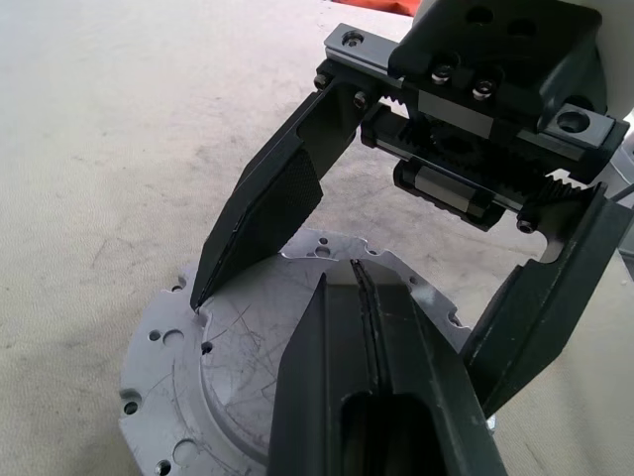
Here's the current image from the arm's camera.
Q1. What's the distance from my viewpoint to the spot at (20, 260) (centimetres)? Answer in a sentence.
A1. From the lens, the spot at (20, 260) is about 13.2 centimetres away.

Q2. need distance the spot at (550, 237) to the spot at (20, 260)
Report lengths in centimetres. Answer in a sentence.
A2. The segment joining the spot at (550, 237) and the spot at (20, 260) has a length of 16.6 centimetres.

Q3. I'm trying to figure out if the spot at (581, 226) or the spot at (124, 293) is closer to the camera. Which? Answer in a sentence.
A3. Between the spot at (581, 226) and the spot at (124, 293), the lens is nearest to the spot at (581, 226).

Q4. How much further from the lens than the spot at (35, 447) is the spot at (91, 285) (centimetres)? Answer in a sentence.
A4. From the viewpoint, the spot at (91, 285) is farther than the spot at (35, 447) by approximately 3.3 centimetres.

